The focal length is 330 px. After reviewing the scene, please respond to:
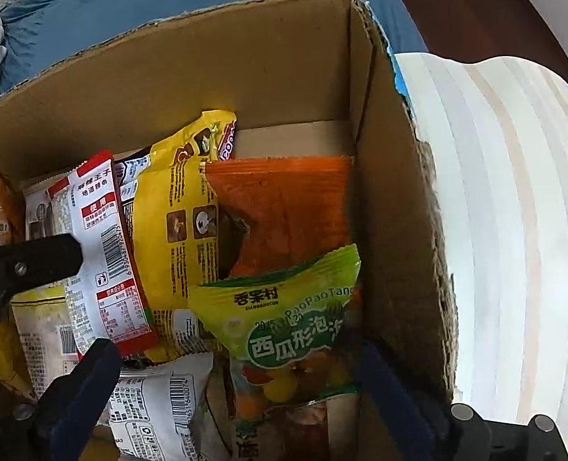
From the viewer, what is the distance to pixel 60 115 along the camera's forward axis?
18.0 cm

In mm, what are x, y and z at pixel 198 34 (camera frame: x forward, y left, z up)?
(139, 39, 98)

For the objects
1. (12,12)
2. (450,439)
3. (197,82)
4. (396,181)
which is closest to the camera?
(450,439)

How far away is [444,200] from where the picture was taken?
0.646ft

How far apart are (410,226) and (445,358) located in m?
0.049

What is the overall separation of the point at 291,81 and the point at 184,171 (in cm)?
8.5

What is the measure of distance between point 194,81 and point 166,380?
178 millimetres

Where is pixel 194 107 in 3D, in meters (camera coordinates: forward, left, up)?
(0.200, 0.056, 0.081)

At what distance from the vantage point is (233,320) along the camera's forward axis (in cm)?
13.8

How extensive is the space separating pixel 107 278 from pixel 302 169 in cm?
13.7

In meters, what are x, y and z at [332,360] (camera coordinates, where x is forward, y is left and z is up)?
(0.163, -0.027, -0.068)

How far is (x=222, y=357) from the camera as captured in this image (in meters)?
0.177

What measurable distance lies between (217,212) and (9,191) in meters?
0.205

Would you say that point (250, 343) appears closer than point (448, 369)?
No

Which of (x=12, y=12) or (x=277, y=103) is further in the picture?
(x=12, y=12)

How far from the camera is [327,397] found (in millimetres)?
167

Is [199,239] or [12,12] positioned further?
[12,12]

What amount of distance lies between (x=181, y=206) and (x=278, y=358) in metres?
0.106

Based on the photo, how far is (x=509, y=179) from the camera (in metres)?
0.190

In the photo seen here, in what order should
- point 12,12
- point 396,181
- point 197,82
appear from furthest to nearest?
point 12,12 > point 197,82 > point 396,181

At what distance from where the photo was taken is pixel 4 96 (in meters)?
0.150

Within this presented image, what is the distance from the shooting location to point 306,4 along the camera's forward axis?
0.411ft

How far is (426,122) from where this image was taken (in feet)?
0.687
